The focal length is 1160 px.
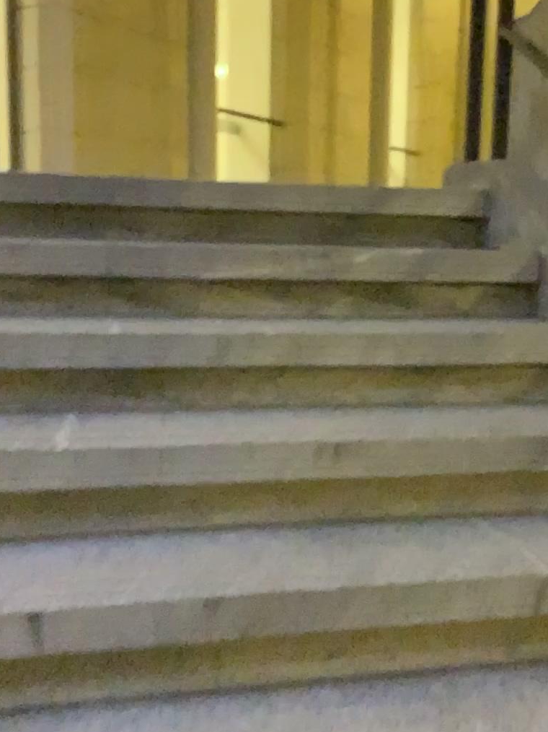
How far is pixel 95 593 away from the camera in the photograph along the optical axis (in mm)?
1656

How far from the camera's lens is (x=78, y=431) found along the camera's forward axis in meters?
1.89

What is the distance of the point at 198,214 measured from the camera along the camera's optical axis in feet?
9.67

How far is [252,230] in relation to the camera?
2885 mm

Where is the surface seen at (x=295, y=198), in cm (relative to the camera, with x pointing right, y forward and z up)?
(6, 317, 45)

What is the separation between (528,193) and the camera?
3.12 m

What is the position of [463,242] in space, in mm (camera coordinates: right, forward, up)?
(479, 2924, 314)

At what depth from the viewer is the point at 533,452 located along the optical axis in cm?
202

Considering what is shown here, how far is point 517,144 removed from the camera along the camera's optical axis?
3347mm

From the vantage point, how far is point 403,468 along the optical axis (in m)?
1.97

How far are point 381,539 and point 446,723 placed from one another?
40 cm

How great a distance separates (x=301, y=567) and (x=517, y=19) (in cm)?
216

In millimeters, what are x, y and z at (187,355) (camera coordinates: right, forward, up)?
(-162, 2202, 19)

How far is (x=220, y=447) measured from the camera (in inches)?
75.3
